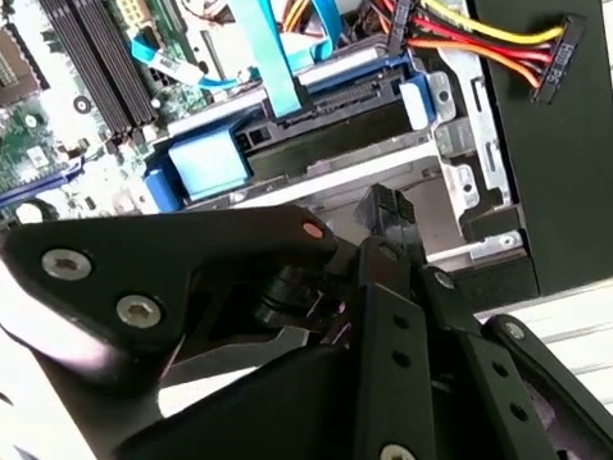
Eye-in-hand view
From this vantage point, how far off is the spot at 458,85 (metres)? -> 0.172 m or so.
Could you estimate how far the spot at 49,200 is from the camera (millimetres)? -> Depth: 385 mm.
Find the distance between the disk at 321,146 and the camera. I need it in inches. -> It's 7.8 in away.
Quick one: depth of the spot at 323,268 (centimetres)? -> Approximately 11.5 cm.
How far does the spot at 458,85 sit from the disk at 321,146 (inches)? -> It's about 2.2 in.
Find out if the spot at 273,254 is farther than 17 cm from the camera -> no
